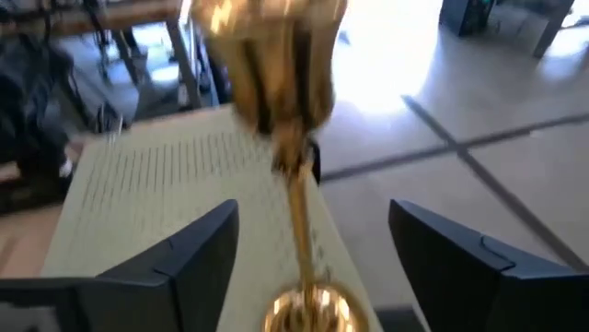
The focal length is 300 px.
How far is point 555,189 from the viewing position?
1.458 m

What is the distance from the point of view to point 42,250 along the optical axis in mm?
419

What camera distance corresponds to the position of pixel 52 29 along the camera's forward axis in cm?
116.4

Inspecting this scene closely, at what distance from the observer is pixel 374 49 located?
2.734 meters

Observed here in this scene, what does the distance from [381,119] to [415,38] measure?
4.550ft

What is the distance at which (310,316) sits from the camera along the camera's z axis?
0.171 metres

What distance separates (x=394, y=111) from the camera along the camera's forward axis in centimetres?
201.6

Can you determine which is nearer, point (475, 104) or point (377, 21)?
point (475, 104)

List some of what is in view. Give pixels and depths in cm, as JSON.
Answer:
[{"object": "brass candle holder", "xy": [294, 138], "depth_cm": 7.9}]

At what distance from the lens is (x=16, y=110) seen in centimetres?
37.9

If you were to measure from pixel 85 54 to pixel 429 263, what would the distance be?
3.433 m

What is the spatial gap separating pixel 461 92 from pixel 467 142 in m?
0.569

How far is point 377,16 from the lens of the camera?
10.928ft

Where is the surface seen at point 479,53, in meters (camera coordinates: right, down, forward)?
(1.592, -0.939, 2.529)

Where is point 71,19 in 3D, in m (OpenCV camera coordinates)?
(-0.869, -0.565, 1.163)

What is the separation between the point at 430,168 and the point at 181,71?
1.363m

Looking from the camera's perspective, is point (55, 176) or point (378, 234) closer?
point (55, 176)

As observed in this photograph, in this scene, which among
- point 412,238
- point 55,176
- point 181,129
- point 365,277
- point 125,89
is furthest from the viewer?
point 125,89
